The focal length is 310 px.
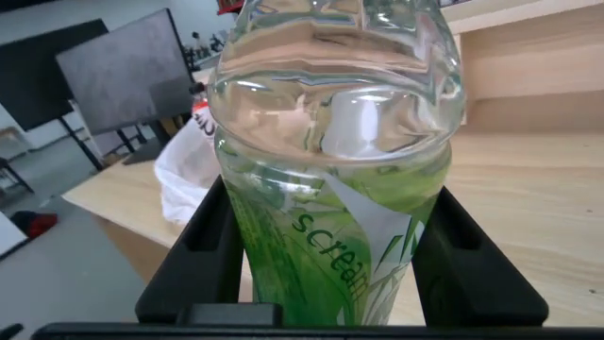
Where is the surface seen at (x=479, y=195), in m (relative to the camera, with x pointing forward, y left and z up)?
(0.396, -0.230, -0.034)

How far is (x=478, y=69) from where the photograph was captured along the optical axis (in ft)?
1.869

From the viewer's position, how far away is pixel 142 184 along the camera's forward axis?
0.877m

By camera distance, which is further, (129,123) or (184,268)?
(129,123)

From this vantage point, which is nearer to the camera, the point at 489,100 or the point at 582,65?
the point at 582,65

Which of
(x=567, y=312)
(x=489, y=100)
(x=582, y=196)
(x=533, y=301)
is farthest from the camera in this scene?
(x=489, y=100)

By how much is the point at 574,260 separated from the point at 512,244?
49mm

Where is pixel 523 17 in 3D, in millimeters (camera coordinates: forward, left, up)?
(424, -307, 209)

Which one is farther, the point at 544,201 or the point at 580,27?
the point at 580,27

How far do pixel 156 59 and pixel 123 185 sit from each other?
0.412 m

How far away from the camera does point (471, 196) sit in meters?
0.399

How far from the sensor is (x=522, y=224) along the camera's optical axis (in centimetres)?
34.1

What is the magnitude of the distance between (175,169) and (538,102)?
27.03 inches

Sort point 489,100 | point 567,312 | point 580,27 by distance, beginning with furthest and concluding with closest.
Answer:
point 489,100
point 580,27
point 567,312

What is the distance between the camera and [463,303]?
2.73 inches

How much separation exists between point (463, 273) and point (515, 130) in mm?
511

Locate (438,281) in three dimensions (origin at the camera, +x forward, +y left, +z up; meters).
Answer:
(0.083, -0.037, -0.030)

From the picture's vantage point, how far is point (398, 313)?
11.73 inches

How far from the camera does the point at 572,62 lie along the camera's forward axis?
48.9 centimetres

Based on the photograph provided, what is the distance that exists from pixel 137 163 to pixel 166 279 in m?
1.151

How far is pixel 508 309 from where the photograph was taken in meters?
0.065

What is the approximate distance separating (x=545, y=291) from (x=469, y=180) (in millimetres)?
176

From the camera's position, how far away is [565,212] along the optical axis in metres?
0.335
